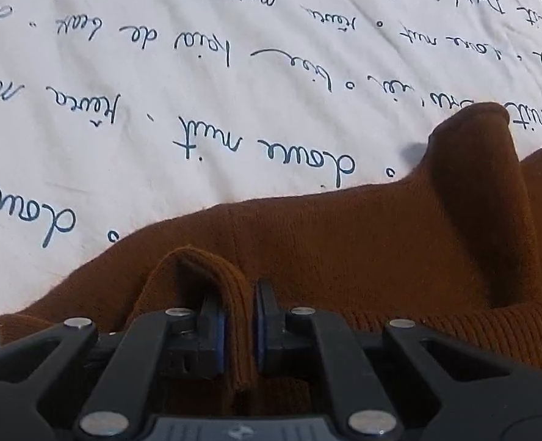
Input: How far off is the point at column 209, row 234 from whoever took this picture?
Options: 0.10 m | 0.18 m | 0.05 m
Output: 0.18 m
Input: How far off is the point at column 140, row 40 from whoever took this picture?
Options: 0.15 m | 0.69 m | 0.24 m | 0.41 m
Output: 0.24 m
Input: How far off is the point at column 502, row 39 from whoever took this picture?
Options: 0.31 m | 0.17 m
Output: 0.31 m
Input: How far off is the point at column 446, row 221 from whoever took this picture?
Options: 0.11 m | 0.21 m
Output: 0.21 m
